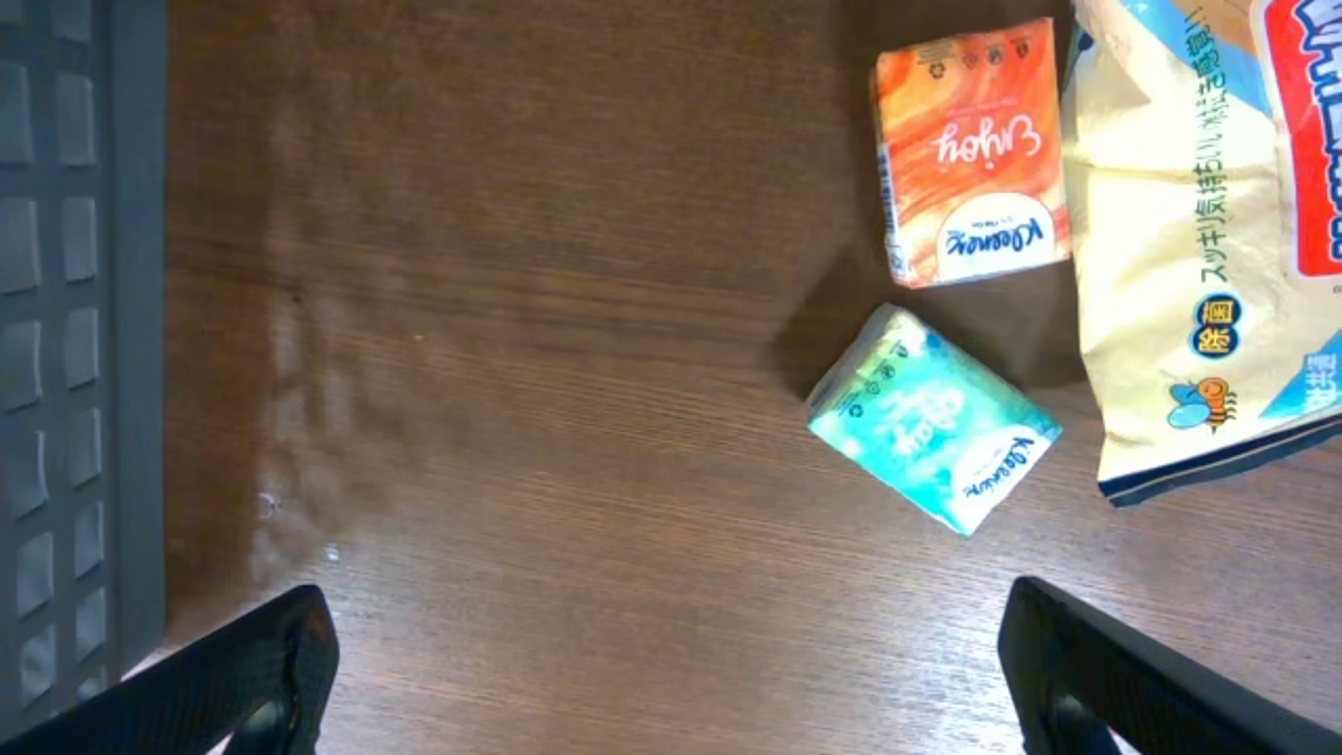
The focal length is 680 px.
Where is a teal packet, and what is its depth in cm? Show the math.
Pixel: (934, 422)
Endpoints: (841, 358), (1015, 485)
Size in the image = √((1015 − 841)² + (485 − 358)²) = 215 px
True size ≈ 7.6 cm
Depth = focal length × true size / size in the image = 680 × 7.6 / 215 = 24.0 cm
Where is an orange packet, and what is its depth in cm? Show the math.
Pixel: (969, 152)
Endpoints: (879, 163), (1060, 145)
Size in the image = √((1060 − 879)² + (163 − 145)²) = 182 px
True size ≈ 5.5 cm
Depth = focal length × true size / size in the image = 680 × 5.5 / 182 = 20.5 cm
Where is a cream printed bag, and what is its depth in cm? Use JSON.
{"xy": [1217, 233], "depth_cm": 21.2}
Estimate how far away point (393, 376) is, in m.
0.277
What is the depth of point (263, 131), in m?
0.256
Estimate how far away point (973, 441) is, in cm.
23.6
